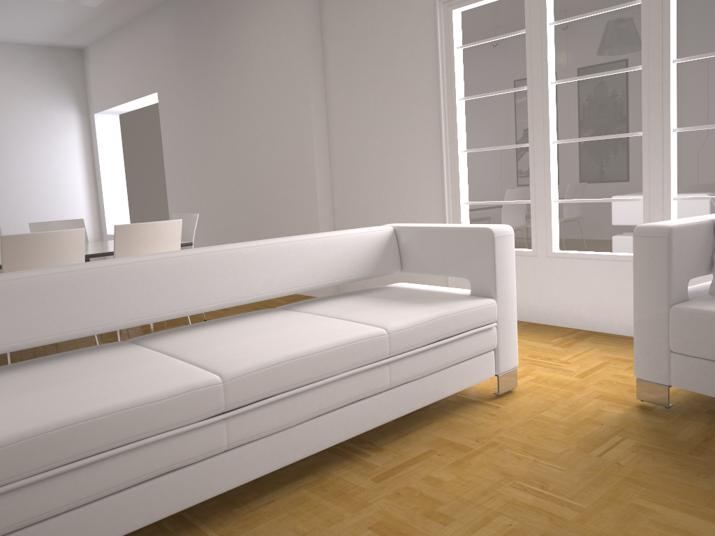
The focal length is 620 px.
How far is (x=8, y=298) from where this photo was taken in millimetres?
2129

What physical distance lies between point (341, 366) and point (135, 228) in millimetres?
2338

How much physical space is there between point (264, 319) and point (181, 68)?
5817 mm

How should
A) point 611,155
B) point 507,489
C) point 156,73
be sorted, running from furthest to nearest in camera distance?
point 156,73 → point 611,155 → point 507,489

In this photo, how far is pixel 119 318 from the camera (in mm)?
2368

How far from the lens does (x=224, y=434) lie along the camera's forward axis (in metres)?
1.99

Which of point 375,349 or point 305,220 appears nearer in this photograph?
point 375,349

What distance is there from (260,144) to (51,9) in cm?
362

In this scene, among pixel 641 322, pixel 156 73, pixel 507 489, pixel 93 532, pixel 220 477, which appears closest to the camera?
pixel 93 532

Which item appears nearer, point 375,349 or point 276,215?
point 375,349

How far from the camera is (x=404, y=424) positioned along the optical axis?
280 cm

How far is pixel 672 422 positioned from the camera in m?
2.65

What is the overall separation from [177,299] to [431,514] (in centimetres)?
128

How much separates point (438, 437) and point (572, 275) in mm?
2097

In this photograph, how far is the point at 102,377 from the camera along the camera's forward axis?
199 cm

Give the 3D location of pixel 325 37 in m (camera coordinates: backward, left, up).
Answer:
(-5.87, 0.31, 2.07)

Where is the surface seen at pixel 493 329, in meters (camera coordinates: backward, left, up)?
(-2.97, -0.65, -0.36)

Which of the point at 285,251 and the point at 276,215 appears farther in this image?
the point at 276,215

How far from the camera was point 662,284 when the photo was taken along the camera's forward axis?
8.82ft

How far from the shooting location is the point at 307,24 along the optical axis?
5793 mm

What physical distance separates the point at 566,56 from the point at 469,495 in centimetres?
314

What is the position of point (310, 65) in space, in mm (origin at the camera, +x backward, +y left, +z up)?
(-5835, 444, 1783)

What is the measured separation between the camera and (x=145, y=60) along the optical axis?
8.31m
